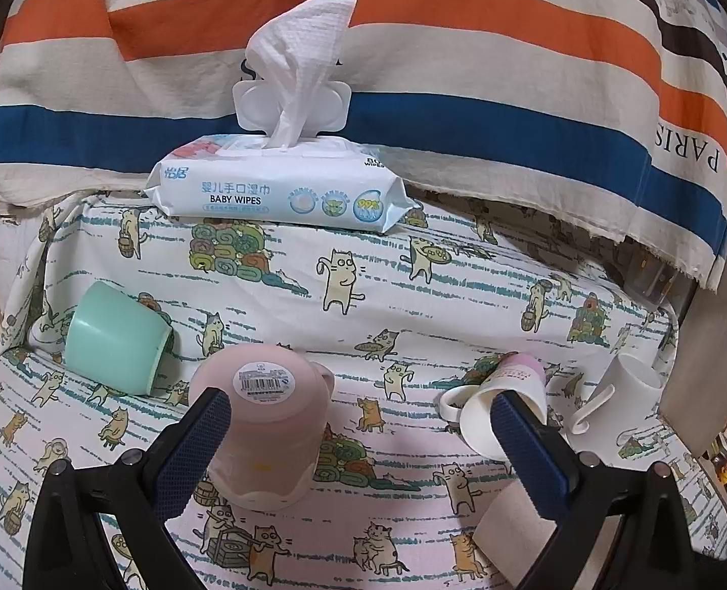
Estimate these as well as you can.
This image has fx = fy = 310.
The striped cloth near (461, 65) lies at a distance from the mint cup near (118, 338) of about 15.7 inches.
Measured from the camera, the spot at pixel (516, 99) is 9.3 inches away.
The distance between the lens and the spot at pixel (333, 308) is 10.1 inches.
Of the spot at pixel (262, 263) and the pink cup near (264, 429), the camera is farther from the spot at pixel (262, 263).
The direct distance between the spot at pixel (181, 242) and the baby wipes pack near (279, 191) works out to 4.0 inches.
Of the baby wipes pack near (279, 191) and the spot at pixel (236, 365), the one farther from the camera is the baby wipes pack near (279, 191).
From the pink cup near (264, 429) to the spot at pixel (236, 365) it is 1.8 inches.
